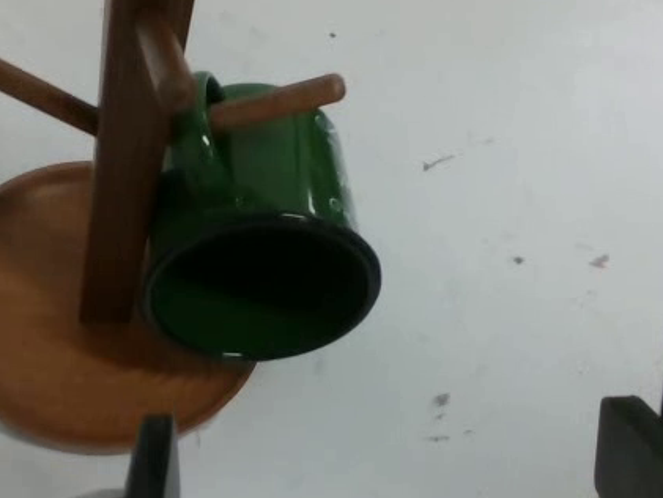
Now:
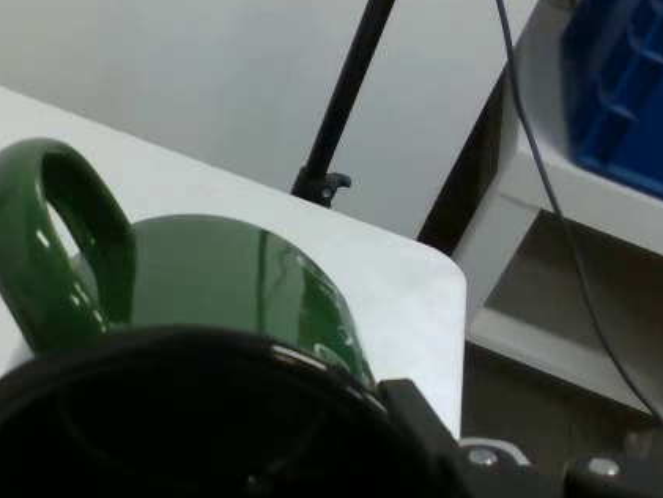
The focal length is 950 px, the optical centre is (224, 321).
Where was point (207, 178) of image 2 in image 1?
out of view
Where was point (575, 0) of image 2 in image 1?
out of view
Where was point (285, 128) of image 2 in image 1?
out of view
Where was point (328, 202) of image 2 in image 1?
out of view
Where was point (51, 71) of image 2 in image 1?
out of view
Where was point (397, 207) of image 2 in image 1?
out of view
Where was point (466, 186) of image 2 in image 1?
out of view
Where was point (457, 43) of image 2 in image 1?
out of view
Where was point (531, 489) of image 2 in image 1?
on the gripper
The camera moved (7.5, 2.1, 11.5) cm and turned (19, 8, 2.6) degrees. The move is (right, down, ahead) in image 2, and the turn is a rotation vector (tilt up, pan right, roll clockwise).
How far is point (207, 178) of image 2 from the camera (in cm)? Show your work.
Same point in image 1: out of view, so can't triangulate
Depth by eye: about 62.3 cm
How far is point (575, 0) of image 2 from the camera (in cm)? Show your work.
Same point in image 1: out of view, so can't triangulate
Depth by eye: about 143.9 cm
